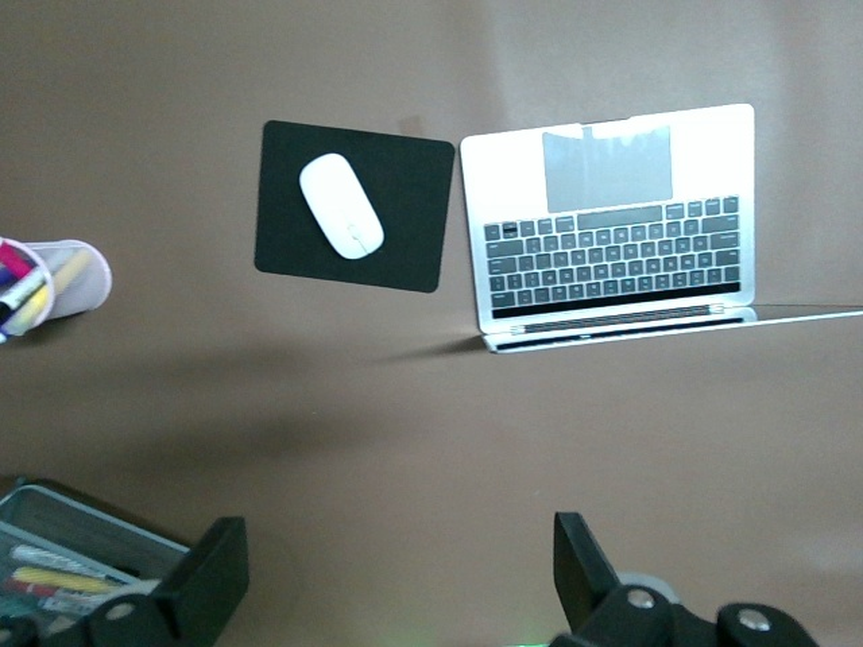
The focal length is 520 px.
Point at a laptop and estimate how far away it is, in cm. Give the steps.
Location: (612, 228)
Endpoints: (471, 246), (753, 212)
Apparent span = √((753 − 471)² + (246 − 212)²) = 284 px
Physical span ≈ 30.3 cm
Depth = focal length × physical span / apparent span = 520 × 30.3 / 284 = 55.5 cm
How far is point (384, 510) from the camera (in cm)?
62.8
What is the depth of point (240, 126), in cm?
55.1
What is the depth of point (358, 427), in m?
0.61
